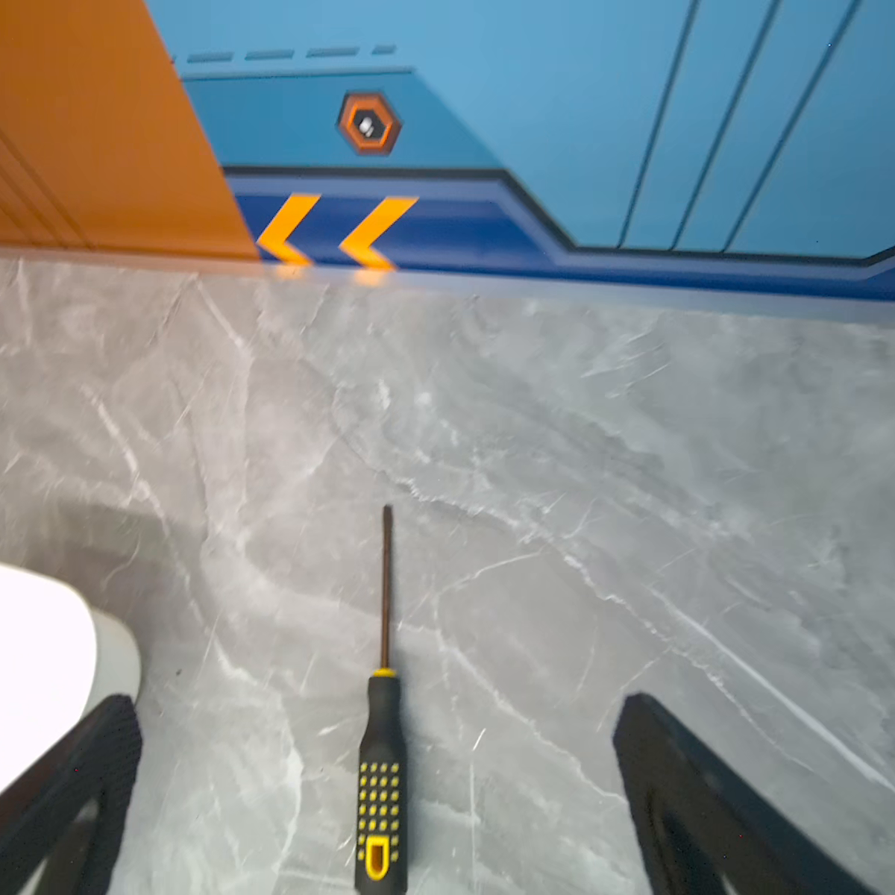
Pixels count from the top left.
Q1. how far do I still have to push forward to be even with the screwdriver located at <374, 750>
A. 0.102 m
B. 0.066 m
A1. A

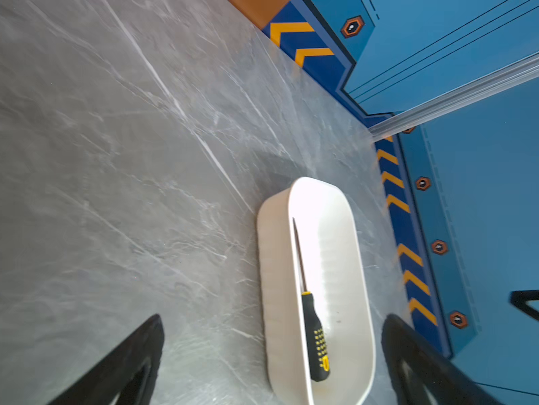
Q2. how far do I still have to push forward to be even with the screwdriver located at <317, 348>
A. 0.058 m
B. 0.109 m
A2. B

